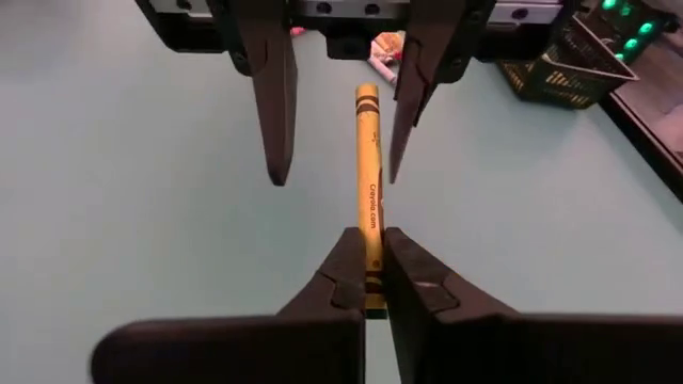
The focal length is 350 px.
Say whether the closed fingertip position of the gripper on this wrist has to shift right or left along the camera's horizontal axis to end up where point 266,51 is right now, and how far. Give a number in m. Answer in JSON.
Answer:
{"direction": "left", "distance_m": 0.037}

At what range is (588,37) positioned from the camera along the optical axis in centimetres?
40.9

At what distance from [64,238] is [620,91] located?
54.8 cm

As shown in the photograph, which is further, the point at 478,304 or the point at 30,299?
the point at 30,299

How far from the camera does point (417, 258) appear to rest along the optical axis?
81 millimetres

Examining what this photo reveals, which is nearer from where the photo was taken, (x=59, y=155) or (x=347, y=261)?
(x=347, y=261)

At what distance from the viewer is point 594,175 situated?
1.048 ft

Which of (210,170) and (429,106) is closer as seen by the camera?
(210,170)

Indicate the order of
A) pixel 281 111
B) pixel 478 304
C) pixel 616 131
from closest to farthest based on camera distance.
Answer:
pixel 478 304 < pixel 281 111 < pixel 616 131

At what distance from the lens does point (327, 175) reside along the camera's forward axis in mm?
241

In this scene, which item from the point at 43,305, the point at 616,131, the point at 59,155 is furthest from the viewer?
the point at 616,131

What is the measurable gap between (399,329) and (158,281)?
0.138 meters

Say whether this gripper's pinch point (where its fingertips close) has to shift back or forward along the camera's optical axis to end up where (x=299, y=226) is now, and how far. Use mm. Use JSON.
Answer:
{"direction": "forward", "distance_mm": 101}

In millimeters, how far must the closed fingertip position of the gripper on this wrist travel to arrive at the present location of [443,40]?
78

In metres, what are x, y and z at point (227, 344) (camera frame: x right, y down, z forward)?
(-0.011, 0.015, 0.034)

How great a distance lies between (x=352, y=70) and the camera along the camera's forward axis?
0.332 meters

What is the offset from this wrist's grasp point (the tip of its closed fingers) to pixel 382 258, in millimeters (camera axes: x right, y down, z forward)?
(2, 1, -11)

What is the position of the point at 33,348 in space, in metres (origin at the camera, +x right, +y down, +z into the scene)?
(-0.128, 0.066, 0.143)

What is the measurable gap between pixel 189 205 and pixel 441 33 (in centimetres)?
16.1

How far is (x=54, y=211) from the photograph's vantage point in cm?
18.1

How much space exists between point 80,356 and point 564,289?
0.891 feet

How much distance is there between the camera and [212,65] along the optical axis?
28.9 cm

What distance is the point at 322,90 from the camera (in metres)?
0.302

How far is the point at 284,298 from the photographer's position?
0.593 ft

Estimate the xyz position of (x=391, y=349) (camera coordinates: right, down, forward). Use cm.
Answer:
(2.7, 8.2, 17.7)

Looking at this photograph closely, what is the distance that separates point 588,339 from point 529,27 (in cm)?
16.1
